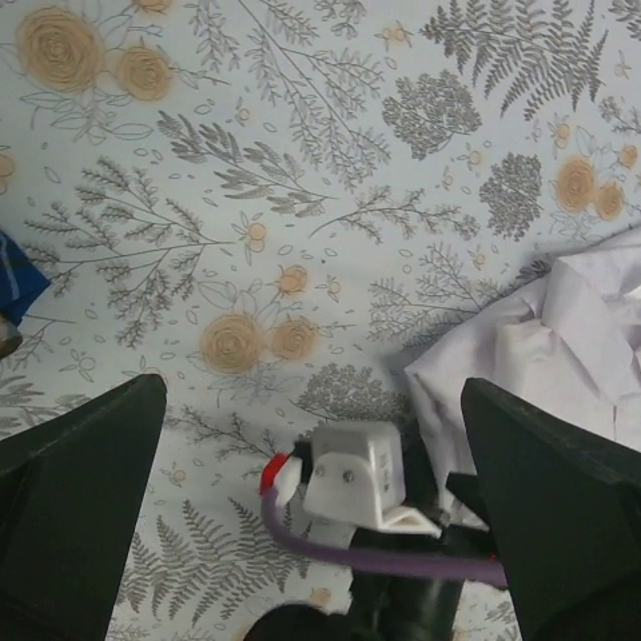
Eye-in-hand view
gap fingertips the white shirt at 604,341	0.323 meters
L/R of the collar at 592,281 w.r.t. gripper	right
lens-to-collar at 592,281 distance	0.394 meters
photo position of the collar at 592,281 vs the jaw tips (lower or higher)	higher
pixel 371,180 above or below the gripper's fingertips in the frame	above
